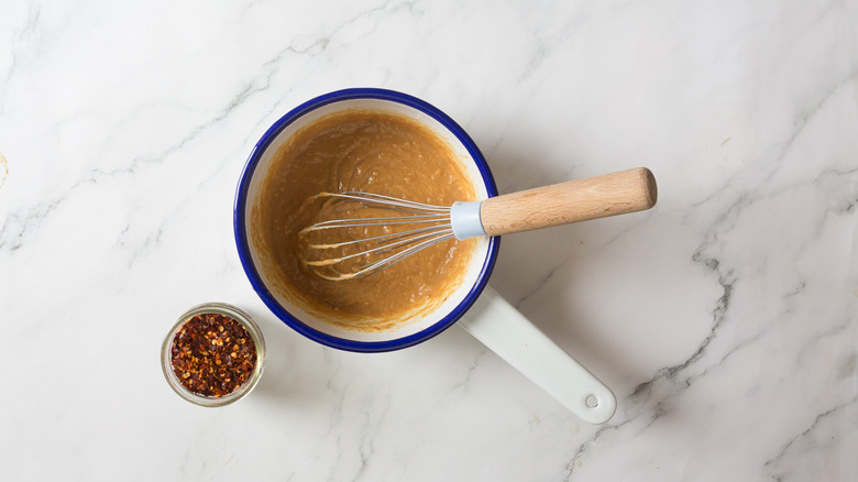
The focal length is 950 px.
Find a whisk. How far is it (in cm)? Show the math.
Pixel: (471, 220)
Endpoints: (306, 247), (656, 187)
Apparent size = sqrt((656 - 306)**2 + (247 - 187)**2) = 355 px
Actual size ~ 20.4 cm
Distance = focal length * actual size / apparent size = 950 * 20.4 / 355 = 54.6 cm
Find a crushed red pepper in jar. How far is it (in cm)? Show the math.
Pixel: (212, 354)
Endpoints: (173, 341), (253, 368)
Apparent size = sqrt((253 - 173)**2 + (368 - 341)**2) = 84 px
Actual size ~ 5.4 cm
Distance = focal length * actual size / apparent size = 950 * 5.4 / 84 = 61.1 cm
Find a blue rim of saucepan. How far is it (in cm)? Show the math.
Pixel: (246, 249)
Endpoints: (332, 92), (383, 350)
Apparent size = sqrt((383 - 332)**2 + (350 - 92)**2) = 263 px
Actual size ~ 15.9 cm
Distance = focal length * actual size / apparent size = 950 * 15.9 / 263 = 57.4 cm
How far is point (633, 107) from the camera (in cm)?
64.9
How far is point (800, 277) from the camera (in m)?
0.660
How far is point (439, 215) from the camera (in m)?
0.605
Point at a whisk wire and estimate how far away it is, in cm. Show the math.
Pixel: (381, 241)
Endpoints: (301, 260), (449, 218)
Apparent size = sqrt((449 - 301)**2 + (260 - 218)**2) = 154 px
Actual size ~ 9.9 cm
Distance = focal length * actual size / apparent size = 950 * 9.9 / 154 = 61.1 cm
